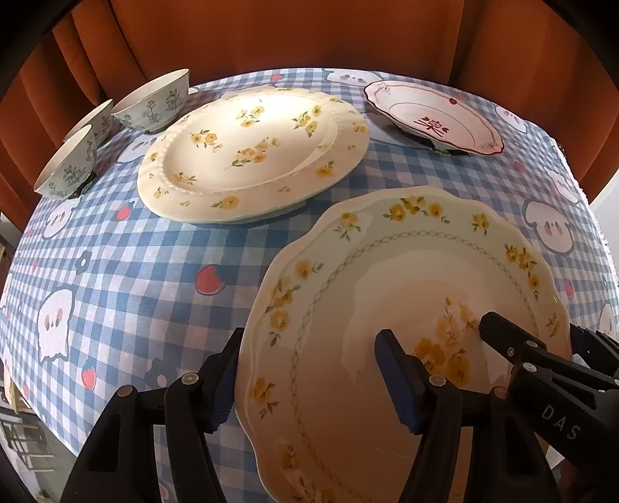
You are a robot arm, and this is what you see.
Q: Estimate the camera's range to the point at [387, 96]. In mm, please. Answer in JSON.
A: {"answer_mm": 231}
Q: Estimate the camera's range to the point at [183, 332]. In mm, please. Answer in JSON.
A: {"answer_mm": 132}
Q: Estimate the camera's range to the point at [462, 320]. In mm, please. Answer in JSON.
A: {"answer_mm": 131}
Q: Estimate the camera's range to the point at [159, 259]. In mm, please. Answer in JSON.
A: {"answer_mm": 156}
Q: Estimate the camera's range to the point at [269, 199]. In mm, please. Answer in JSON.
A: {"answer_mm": 132}
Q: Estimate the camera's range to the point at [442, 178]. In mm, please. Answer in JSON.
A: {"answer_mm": 190}
